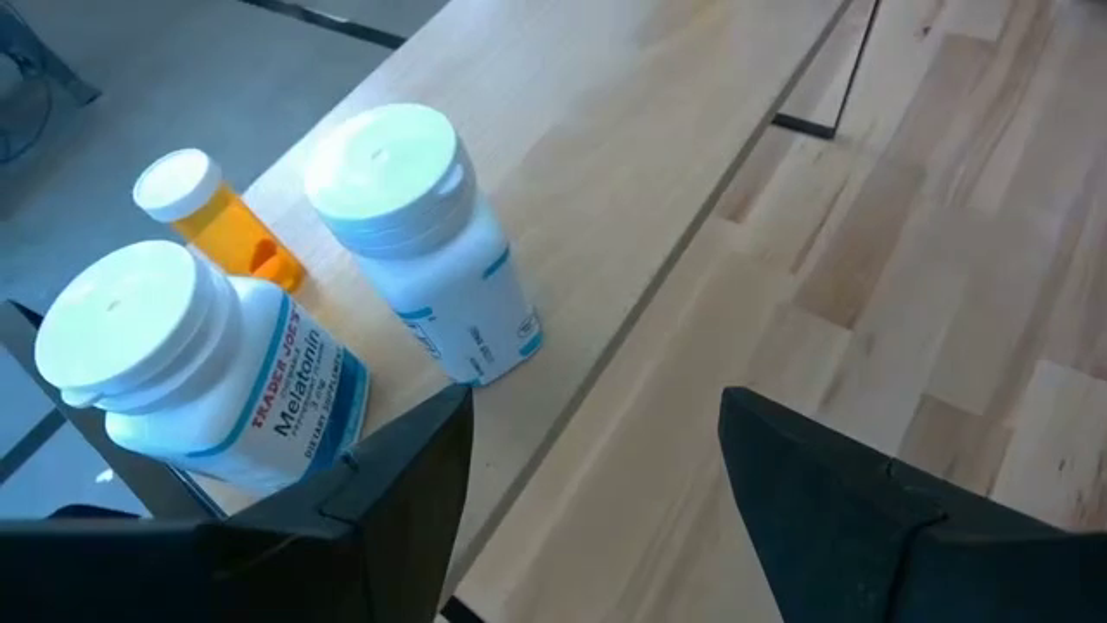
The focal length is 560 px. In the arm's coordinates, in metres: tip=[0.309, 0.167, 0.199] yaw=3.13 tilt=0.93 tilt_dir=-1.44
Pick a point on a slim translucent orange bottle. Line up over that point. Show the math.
Slim translucent orange bottle: pixel (185, 196)
Where the gripper would land: (657, 573)
Gap right in the image: about -0.132 m
Gap up in the image: about 0.085 m
Image right, in the arm's axes = (cos(yaw), sin(yaw)) = (cos(3.13), sin(3.13)) = (-1.000, 0.012)
Image up, in the arm's axes = (-sin(yaw), cos(yaw)) = (-0.012, -1.000)
Move = gap right * image right + gap up * image up = -0.132 * (-1.000, 0.012) + 0.085 * (-0.012, -1.000) = (0.131, -0.087) m
Goal = tip + move = (0.309, 0.167) + (0.131, -0.087) = (0.440, 0.080) m
Length of the move = sqrt(0.131^2 + (-0.087)^2) = 0.157 m
Lined up before the move (within 0.02 m)? 0.157 >= 0.02, so no
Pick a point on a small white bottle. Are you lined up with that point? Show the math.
Small white bottle: pixel (393, 192)
Where the gripper would land: (657, 573)
Gap right in the image: about -0.045 m
Gap up in the image: about 0.050 m
Image right, in the arm's axes = (cos(yaw), sin(yaw)) = (cos(3.13), sin(3.13)) = (-1.000, 0.012)
Image up, in the arm's axes = (-sin(yaw), cos(yaw)) = (-0.012, -1.000)
Move = gap right * image right + gap up * image up = -0.045 * (-1.000, 0.012) + 0.050 * (-0.012, -1.000) = (0.044, -0.051) m
Goal = tip + move = (0.309, 0.167) + (0.044, -0.051) = (0.353, 0.116) m
Length of the move = sqrt(0.044^2 + (-0.051)^2) = 0.067 m
Lined up (within 0.02 m)? 0.067 >= 0.02, so no
